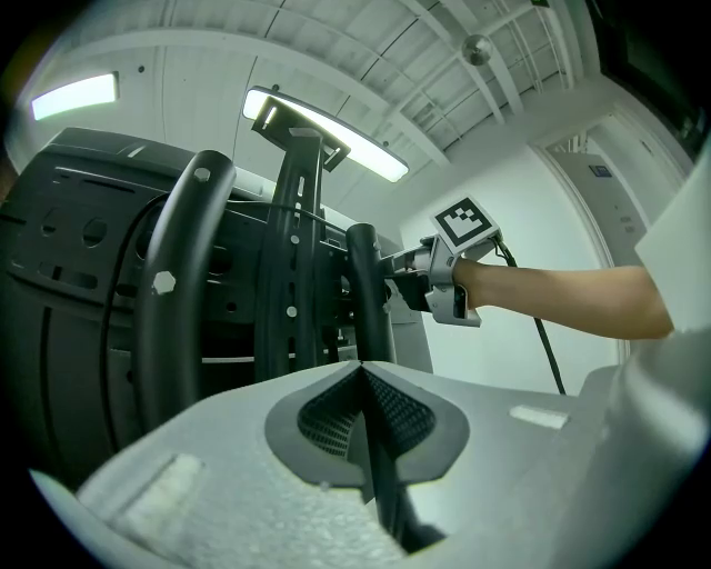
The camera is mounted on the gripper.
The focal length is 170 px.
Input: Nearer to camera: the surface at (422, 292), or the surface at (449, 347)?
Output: the surface at (422, 292)
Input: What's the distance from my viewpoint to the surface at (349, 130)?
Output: 0.819 m
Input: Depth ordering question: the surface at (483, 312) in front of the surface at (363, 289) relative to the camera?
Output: no
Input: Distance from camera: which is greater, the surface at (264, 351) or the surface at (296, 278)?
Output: the surface at (296, 278)
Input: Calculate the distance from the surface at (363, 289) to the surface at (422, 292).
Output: 0.085 m
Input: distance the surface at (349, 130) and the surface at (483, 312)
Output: 1.470 m
